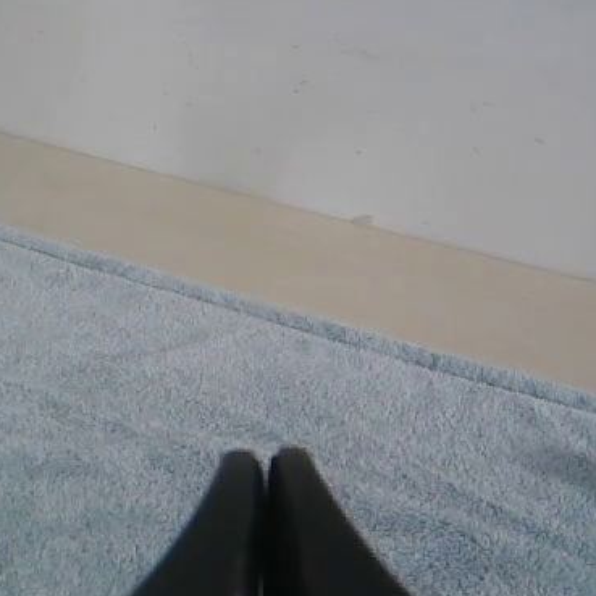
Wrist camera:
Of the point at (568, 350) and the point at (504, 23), the point at (504, 23) is higher.
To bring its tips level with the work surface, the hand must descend 8in.
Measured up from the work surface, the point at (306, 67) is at 5in.
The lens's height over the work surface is 11in.
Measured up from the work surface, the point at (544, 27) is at 7in.
